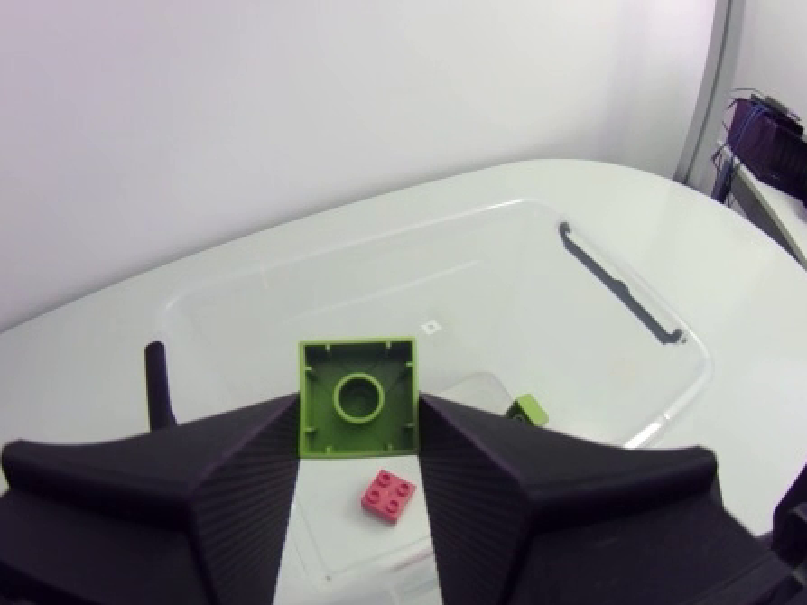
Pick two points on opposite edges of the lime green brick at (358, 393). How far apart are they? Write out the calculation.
True size: about 3.1 cm
Edges: (358, 340), (358, 456)
Size in pixels = 456 - 340 = 116 px
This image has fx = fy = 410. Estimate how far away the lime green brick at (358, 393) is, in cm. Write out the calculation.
Depth = focal length * true size / size in pixels = 410 * 3.1 / 116 = 11.0 cm
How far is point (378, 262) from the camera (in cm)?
25.8
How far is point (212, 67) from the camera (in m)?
0.407
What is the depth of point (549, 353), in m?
0.315
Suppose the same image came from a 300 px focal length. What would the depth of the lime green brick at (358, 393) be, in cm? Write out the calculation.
Depth = focal length * true size / size in pixels = 300 * 3.1 / 116 = 8.0 cm
